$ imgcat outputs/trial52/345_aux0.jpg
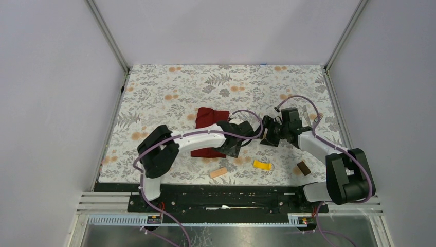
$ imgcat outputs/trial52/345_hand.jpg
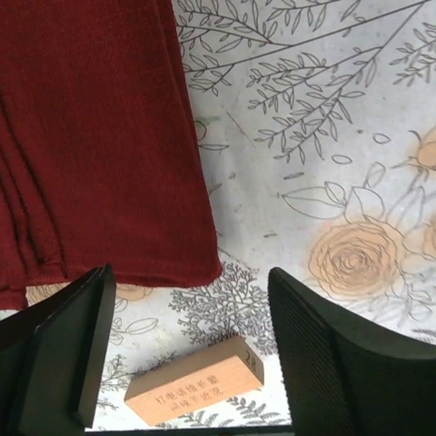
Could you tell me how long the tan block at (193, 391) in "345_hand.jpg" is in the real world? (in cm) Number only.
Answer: 7.8
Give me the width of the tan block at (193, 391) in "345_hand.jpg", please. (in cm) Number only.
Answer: 2.9
